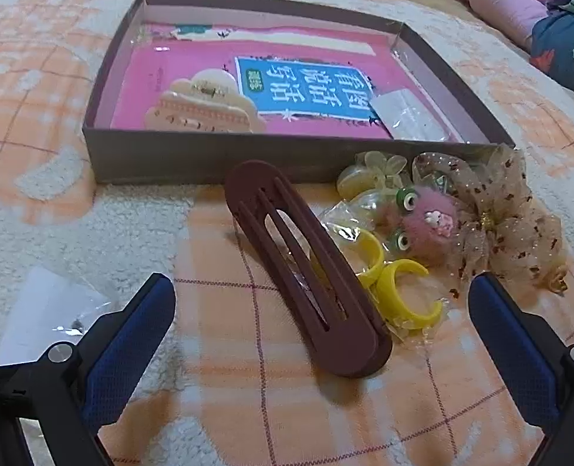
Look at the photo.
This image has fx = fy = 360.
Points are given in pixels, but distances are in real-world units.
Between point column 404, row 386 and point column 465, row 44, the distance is 21.8 in.
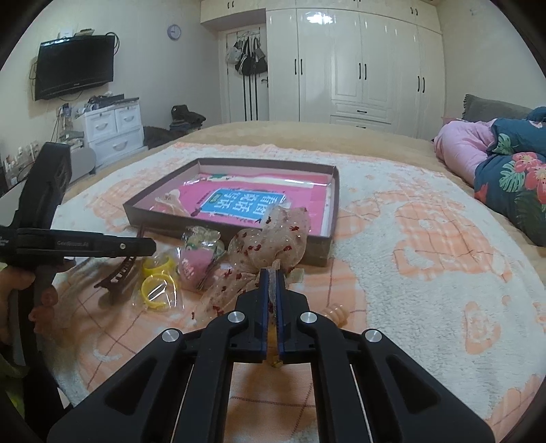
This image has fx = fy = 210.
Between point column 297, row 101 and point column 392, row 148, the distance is 76.1 in.
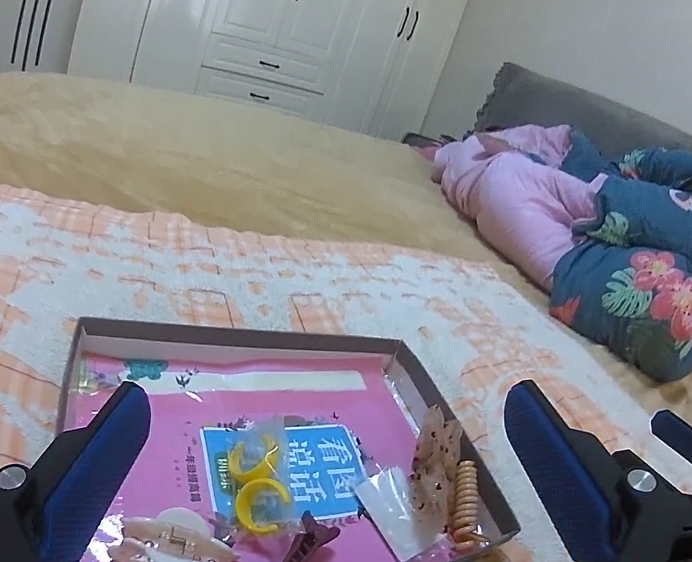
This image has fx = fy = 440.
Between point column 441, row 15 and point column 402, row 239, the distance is 97.7 in.
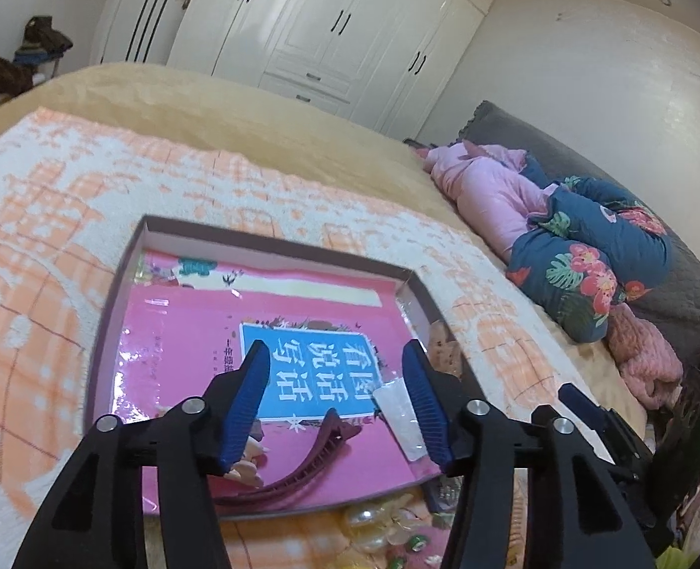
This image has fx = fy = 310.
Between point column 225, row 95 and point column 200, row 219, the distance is 33.7 in.
